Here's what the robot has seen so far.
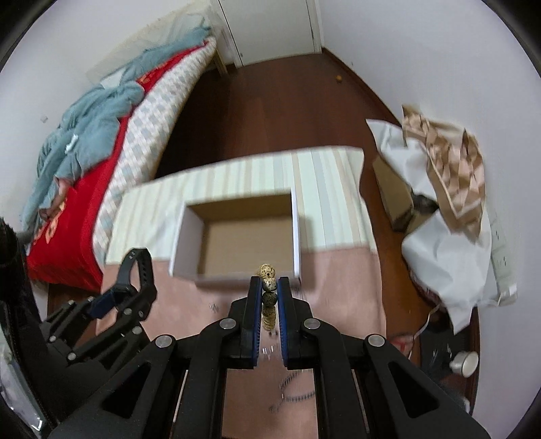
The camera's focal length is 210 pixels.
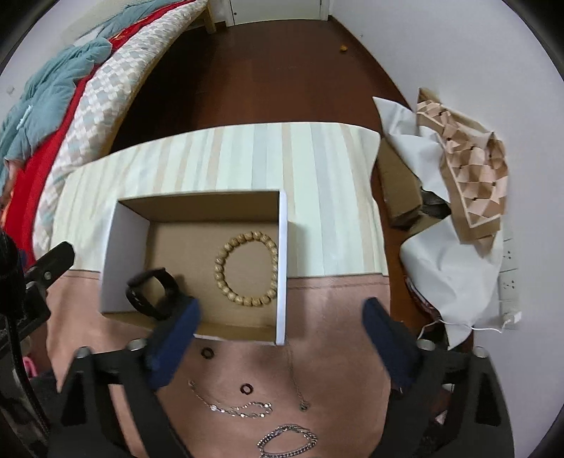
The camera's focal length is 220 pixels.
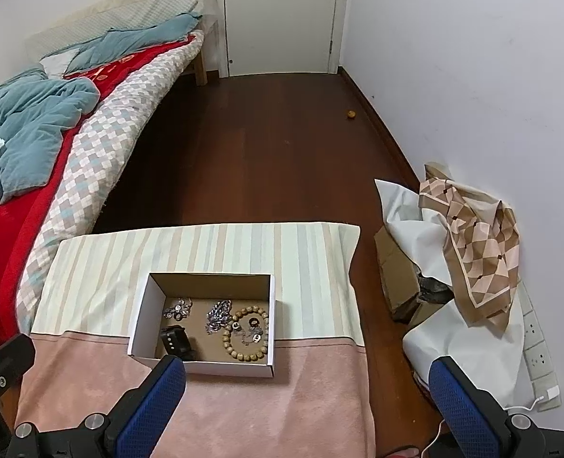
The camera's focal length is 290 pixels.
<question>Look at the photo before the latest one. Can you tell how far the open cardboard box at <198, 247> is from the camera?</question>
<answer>23.6 cm</answer>
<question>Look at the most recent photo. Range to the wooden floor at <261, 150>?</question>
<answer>143.3 cm</answer>
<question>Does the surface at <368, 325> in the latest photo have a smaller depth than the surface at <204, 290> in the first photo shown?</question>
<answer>no</answer>
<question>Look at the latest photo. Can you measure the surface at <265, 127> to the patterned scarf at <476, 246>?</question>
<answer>126.5 cm</answer>
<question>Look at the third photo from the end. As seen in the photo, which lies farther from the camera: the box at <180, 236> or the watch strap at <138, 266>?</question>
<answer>the box</answer>
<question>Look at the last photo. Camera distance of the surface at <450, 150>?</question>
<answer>90.7 cm</answer>
